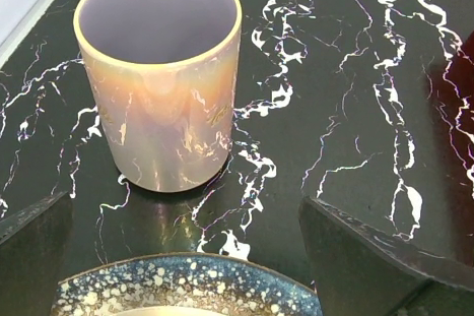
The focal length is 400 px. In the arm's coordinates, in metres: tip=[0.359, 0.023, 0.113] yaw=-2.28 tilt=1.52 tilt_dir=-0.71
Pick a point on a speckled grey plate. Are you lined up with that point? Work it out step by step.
Speckled grey plate: pixel (242, 290)
Spot straight below the gripper: (191, 289)
Offset right in the picture ≈ 0.028 m
Offset up in the picture ≈ -0.001 m
Picture right, in the arm's axes = (cos(yaw), sin(yaw)) = (cos(-2.28), sin(-2.28)) = (-0.651, -0.759)
Picture up, in the arm's axes = (-sin(yaw), cos(yaw)) = (0.759, -0.651)
Move = offset right × picture right + offset up × picture up = 0.028 × (-0.651, -0.759) + (-0.001) × (0.759, -0.651) = (-0.019, -0.021) m
New position = tip + move = (0.359, 0.023) + (-0.019, -0.021) = (0.340, 0.002) m
Distance to move = √((-0.019)² + (-0.021)²) = 0.028 m
Lined up (within 0.02 m)? 0.028 ≥ 0.02, so no
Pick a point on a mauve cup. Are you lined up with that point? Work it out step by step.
Mauve cup: pixel (157, 26)
Spot straight below the gripper: (191, 289)
Offset right in the picture ≈ -0.020 m
Offset up in the picture ≈ 0.138 m
Picture right, in the arm's axes = (cos(yaw), sin(yaw)) = (cos(-2.28), sin(-2.28)) = (-0.651, -0.759)
Picture up, in the arm's axes = (-sin(yaw), cos(yaw)) = (0.759, -0.651)
Move = offset right × picture right + offset up × picture up = -0.020 × (-0.651, -0.759) + 0.138 × (0.759, -0.651) = (0.118, -0.075) m
New position = tip + move = (0.359, 0.023) + (0.118, -0.075) = (0.477, -0.052) m
Distance to move = √(0.118² + (-0.075)²) = 0.140 m
Lined up (within 0.02 m)? 0.140 ≥ 0.02, so no
